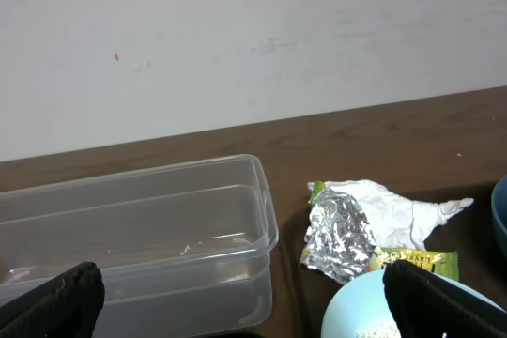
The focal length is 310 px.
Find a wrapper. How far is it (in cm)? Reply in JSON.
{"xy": [352, 236], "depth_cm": 29.0}
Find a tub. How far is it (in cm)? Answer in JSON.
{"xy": [109, 236], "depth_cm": 34.4}
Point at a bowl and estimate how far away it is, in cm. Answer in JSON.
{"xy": [380, 310], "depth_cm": 22.6}
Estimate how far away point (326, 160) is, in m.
0.46
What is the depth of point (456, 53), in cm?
55.0
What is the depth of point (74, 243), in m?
0.34
